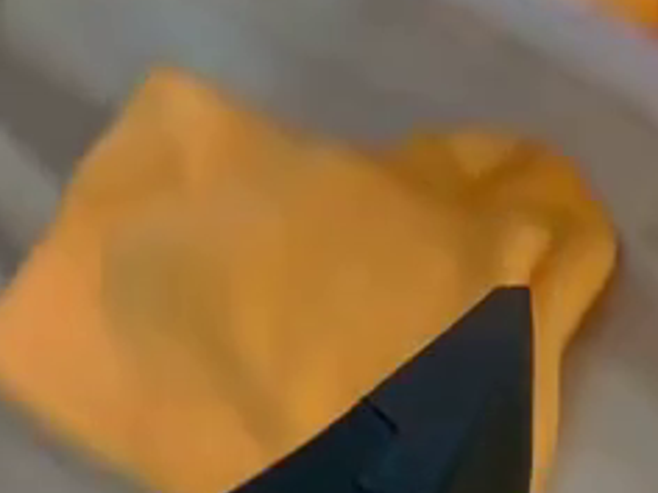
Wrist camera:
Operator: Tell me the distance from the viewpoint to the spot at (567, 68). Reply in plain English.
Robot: Depth: 34.0 cm.
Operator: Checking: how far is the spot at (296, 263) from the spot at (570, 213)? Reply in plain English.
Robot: Roughly 10.3 cm in a straight line.
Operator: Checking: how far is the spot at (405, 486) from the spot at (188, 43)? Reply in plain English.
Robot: 38.3 cm
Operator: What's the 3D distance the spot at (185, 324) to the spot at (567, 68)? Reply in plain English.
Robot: It's about 17.8 cm.
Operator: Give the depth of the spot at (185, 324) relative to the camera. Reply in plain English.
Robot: I'd estimate 37.7 cm.
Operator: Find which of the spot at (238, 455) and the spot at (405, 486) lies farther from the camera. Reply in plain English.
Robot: The spot at (238, 455) is deeper.
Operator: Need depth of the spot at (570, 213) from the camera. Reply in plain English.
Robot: 31.6 cm.
